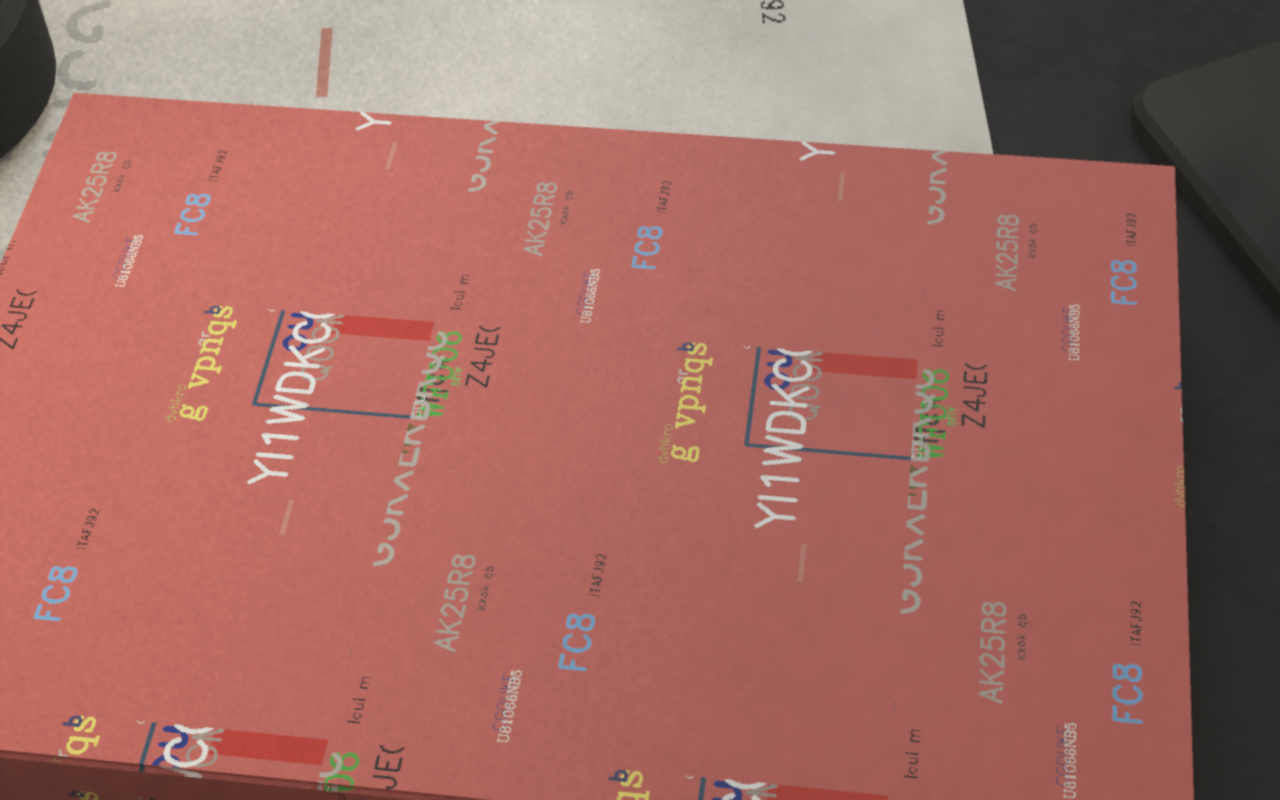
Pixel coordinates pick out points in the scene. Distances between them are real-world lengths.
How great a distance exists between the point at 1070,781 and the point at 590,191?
0.554 ft

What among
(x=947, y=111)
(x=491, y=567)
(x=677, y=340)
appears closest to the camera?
(x=491, y=567)

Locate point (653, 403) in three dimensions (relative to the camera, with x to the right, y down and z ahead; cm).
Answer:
(0.3, 0.1, 43.3)

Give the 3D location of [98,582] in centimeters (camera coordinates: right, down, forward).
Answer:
(-10.2, 3.4, 41.1)

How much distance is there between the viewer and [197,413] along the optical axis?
0.436 metres

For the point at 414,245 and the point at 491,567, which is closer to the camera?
the point at 491,567

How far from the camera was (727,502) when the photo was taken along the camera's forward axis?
41.7cm

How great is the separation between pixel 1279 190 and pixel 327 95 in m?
0.231

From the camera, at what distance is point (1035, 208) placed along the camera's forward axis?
0.463m

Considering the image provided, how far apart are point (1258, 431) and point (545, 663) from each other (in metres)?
0.171

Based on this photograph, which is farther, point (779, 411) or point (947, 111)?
point (947, 111)

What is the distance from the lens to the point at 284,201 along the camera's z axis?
1.550 feet

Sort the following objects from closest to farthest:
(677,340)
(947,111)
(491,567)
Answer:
(491,567) → (677,340) → (947,111)

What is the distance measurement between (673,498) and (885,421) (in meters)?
0.045

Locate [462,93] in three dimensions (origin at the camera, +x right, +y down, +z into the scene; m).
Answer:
(-0.044, -0.076, 0.542)

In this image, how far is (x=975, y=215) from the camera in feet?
1.518

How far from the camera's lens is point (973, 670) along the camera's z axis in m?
0.392

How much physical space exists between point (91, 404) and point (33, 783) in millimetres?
81

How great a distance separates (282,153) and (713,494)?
134 mm

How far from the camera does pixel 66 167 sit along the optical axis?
1.580ft

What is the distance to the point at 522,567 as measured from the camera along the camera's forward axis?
1.343 ft

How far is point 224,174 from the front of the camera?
18.83 inches
